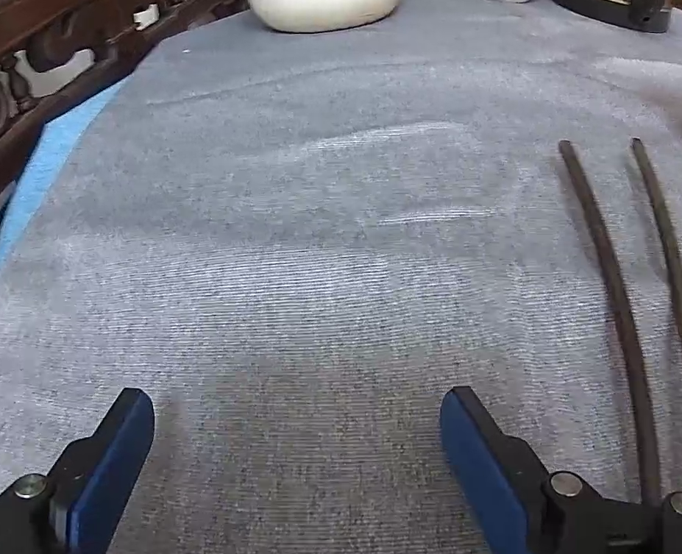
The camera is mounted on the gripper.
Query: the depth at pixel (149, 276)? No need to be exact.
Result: Approximately 17 cm.
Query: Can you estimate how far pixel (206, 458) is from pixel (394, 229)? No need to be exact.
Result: Approximately 11 cm.
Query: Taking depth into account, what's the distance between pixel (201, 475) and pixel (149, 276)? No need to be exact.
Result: Approximately 9 cm.
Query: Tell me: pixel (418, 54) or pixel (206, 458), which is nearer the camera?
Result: Pixel (206, 458).
